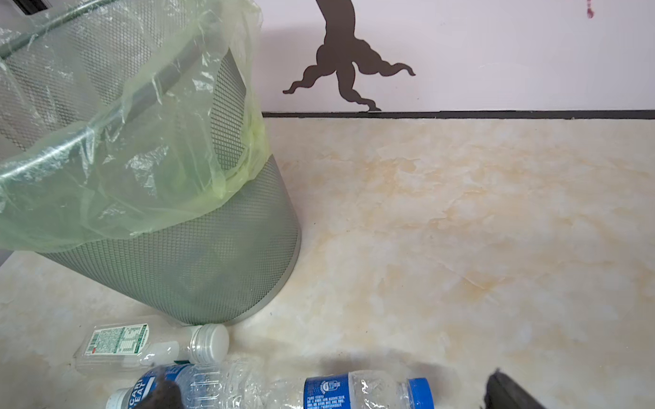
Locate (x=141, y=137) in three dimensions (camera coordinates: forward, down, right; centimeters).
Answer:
(18.7, -3.6, -10.7)

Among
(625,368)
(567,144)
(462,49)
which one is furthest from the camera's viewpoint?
(462,49)

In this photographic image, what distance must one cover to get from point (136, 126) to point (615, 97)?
0.601 m

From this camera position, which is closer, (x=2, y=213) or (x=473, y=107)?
(x=2, y=213)

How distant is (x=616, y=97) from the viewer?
0.458 m

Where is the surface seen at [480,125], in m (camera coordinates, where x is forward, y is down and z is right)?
(0.489, -0.114, 0.235)

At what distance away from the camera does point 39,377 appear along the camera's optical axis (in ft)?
1.386

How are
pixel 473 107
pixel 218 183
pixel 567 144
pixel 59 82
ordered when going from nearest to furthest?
pixel 218 183
pixel 59 82
pixel 567 144
pixel 473 107

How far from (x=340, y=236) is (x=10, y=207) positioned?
1.065ft

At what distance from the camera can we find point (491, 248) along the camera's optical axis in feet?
1.225

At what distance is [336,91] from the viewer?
1.963 ft

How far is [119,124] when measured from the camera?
7.03 inches

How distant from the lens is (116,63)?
14.28 inches

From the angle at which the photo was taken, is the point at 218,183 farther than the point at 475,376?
No

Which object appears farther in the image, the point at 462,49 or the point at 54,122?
the point at 462,49

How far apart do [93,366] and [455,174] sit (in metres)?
0.495

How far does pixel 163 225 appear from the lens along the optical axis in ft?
0.735

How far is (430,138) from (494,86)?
0.127 m

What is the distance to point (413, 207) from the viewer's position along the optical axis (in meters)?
0.434

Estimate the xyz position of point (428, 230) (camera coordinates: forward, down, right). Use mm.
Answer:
(408, 31, 130)

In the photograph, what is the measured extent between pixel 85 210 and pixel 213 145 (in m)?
0.083

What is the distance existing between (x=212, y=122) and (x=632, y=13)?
20.47 inches

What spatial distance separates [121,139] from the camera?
18.1cm
